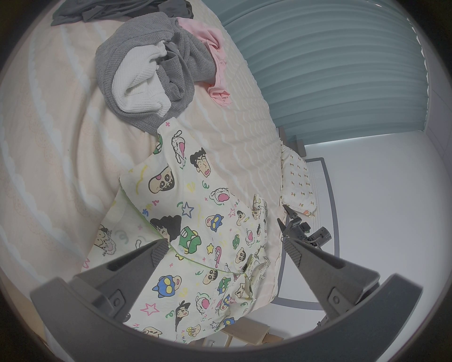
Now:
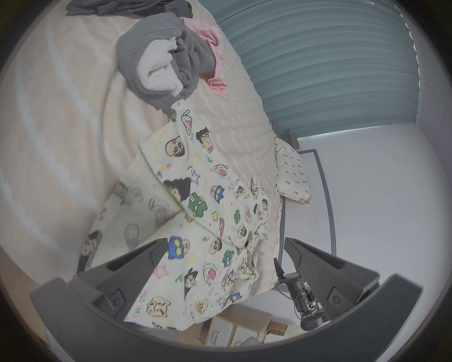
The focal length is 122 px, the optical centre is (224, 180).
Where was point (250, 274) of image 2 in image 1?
[247, 299]
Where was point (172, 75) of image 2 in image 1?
[158, 89]
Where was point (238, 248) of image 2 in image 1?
[235, 274]
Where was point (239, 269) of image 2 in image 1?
[235, 293]
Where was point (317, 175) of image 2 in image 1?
[324, 186]
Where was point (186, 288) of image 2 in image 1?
[178, 318]
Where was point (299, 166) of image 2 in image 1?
[305, 176]
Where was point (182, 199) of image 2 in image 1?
[171, 238]
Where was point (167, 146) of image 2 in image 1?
[150, 183]
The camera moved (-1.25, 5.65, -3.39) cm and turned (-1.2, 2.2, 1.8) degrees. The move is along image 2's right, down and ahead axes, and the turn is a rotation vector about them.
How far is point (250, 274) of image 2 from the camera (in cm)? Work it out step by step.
Same point in image 1: (247, 299)
Lens distortion: too large to triangulate
Estimated depth ≈ 32.4 cm
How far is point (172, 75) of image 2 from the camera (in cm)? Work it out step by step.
Same point in image 1: (158, 89)
Lens distortion: too large to triangulate
Estimated depth ≈ 16.1 cm
